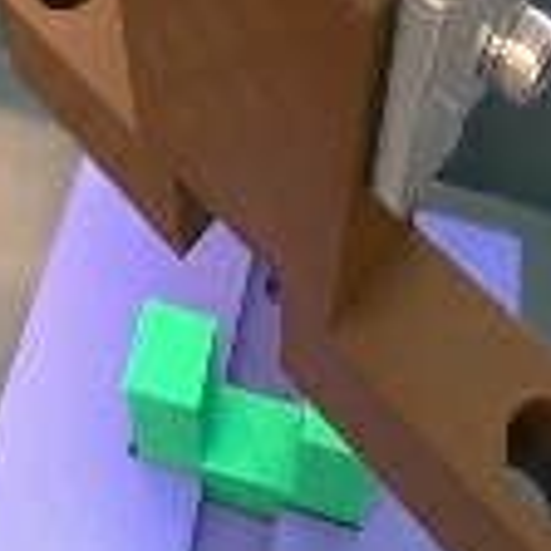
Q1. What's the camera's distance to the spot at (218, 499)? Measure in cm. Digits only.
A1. 35.4

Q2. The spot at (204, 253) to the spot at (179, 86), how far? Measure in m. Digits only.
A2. 0.233

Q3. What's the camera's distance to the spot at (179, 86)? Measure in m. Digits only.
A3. 0.154

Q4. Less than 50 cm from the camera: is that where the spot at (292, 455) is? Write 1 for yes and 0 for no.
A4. 1

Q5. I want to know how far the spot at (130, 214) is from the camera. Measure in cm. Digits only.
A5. 39.2

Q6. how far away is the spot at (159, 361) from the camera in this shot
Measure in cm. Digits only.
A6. 30.2

